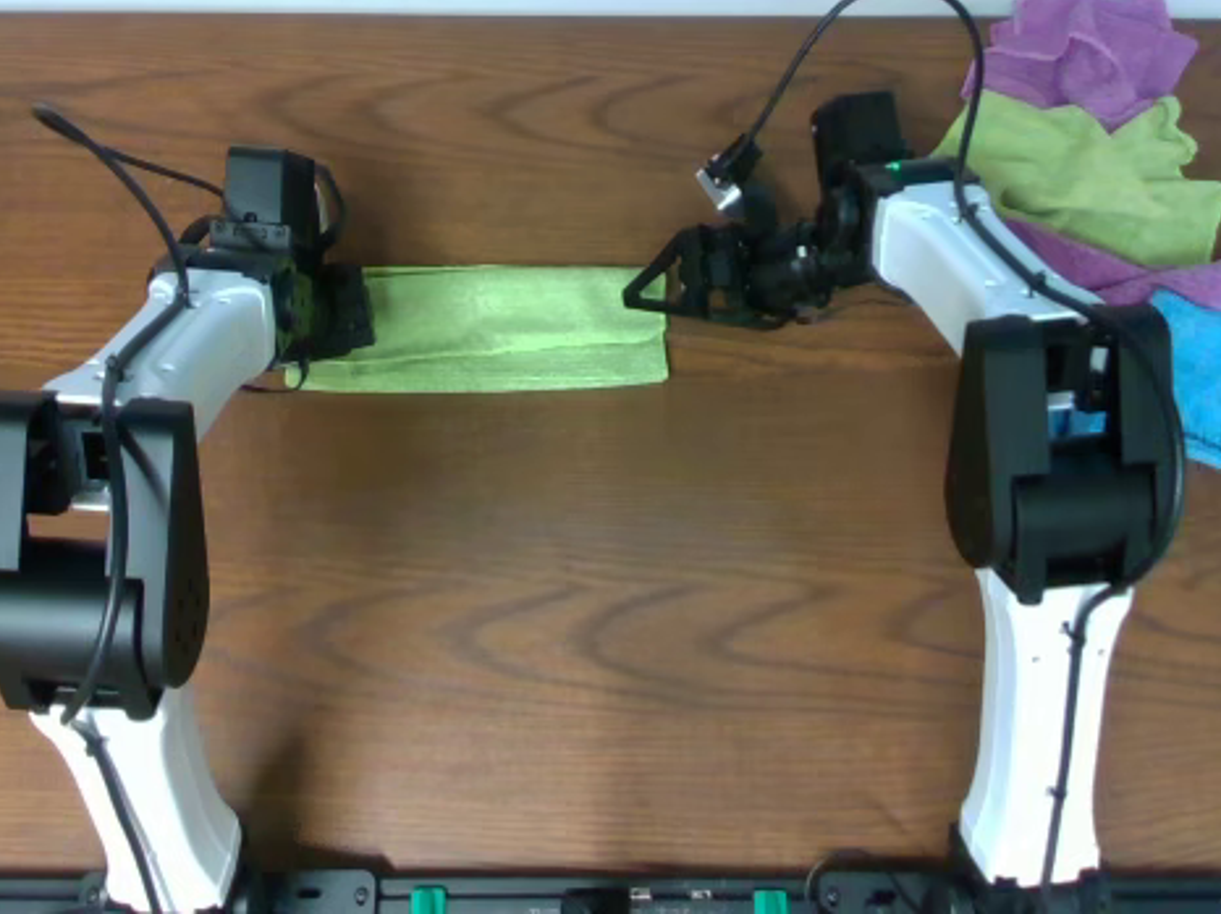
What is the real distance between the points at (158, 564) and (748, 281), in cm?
50.0
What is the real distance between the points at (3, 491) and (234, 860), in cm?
29.6
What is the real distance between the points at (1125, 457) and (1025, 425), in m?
0.052
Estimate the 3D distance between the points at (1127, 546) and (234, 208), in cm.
54.8
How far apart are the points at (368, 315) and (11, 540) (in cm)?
40.8
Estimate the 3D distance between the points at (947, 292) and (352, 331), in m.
0.425
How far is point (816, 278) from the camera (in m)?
0.851
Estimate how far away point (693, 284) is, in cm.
86.2
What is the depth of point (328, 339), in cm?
87.4
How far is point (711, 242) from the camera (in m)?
0.871
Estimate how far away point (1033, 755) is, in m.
0.637
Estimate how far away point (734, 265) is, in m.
0.854
